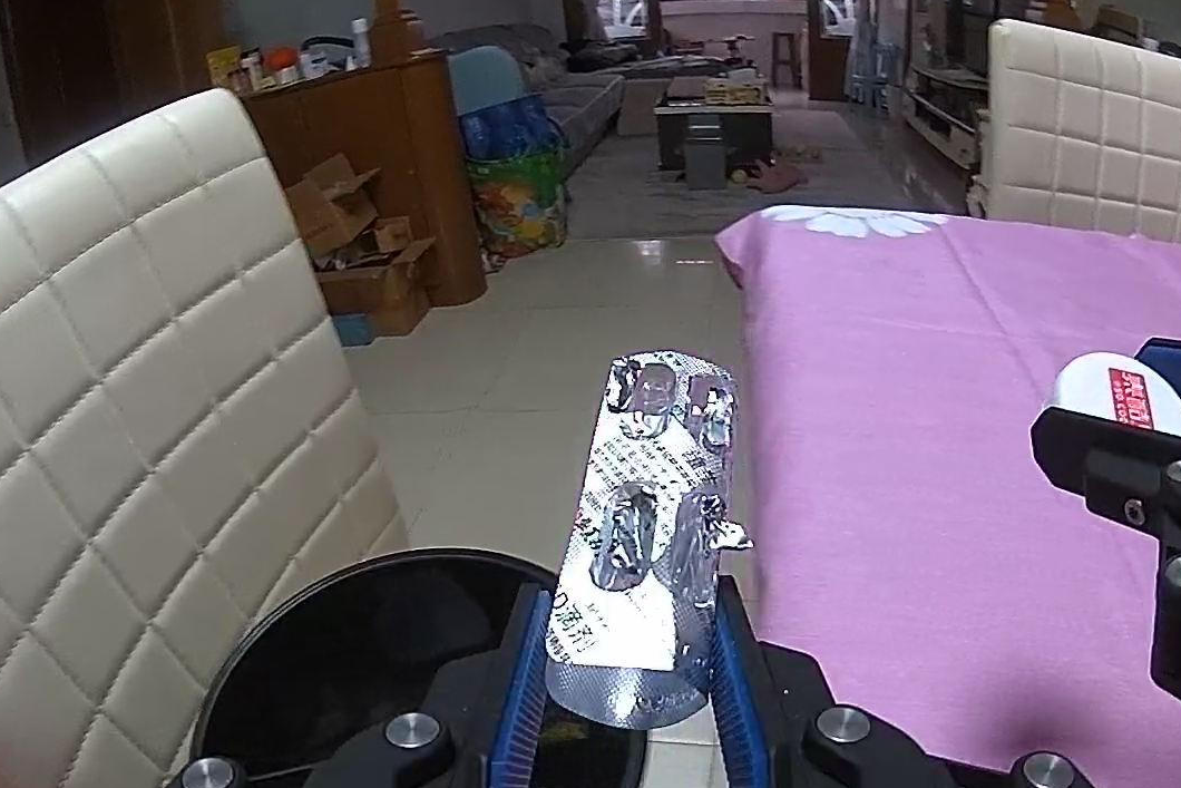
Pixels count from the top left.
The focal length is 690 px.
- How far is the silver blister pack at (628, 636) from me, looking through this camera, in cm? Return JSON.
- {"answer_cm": 9.9}
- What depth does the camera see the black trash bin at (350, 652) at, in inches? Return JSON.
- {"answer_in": 13.9}
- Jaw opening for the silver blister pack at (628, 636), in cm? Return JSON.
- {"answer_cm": 2.5}
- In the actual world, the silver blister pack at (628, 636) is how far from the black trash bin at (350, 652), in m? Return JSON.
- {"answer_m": 0.316}
